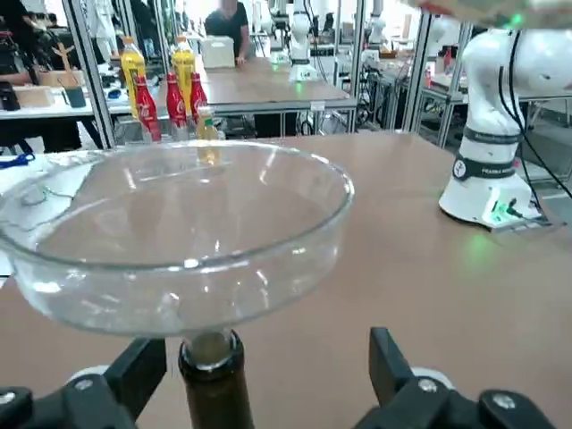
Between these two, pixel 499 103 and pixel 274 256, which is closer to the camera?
pixel 274 256

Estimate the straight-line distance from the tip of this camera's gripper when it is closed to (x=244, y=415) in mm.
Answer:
50

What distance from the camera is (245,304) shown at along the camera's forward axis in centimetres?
10.4

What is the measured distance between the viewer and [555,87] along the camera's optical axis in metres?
0.591

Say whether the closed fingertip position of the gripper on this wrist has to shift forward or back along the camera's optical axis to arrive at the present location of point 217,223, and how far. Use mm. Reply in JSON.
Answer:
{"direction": "forward", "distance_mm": 23}

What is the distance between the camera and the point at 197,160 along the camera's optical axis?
0.187m

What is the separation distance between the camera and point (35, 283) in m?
0.096

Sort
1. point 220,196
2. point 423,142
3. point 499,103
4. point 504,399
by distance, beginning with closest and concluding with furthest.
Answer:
1. point 504,399
2. point 220,196
3. point 499,103
4. point 423,142

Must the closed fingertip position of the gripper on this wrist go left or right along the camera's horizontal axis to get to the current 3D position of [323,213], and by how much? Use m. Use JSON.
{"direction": "right", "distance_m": 0.024}

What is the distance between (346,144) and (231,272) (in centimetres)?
123.3

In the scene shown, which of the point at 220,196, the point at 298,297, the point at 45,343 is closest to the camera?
the point at 298,297

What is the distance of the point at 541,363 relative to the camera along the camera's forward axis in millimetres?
475

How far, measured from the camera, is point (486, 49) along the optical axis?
64.1 centimetres

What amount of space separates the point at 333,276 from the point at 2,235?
568 mm

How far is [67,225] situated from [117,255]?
2.3cm

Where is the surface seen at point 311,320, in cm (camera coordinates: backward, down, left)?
(-54.9, 16.0, -3.8)

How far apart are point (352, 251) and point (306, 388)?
319 mm

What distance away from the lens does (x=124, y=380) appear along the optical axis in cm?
10.7

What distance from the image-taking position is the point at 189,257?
0.549ft

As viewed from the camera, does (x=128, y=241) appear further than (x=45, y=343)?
No

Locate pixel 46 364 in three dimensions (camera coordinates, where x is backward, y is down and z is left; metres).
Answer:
(-0.483, 0.204, 0.338)

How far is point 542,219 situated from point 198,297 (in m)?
0.922

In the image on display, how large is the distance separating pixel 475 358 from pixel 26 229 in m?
0.542

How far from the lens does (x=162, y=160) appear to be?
18.3cm

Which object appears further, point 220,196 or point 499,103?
point 499,103

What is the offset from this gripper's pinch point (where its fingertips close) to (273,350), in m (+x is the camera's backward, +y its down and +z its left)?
(-0.343, 0.139, 0.013)

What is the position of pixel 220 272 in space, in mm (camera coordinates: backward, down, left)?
(-98, 15, 19)
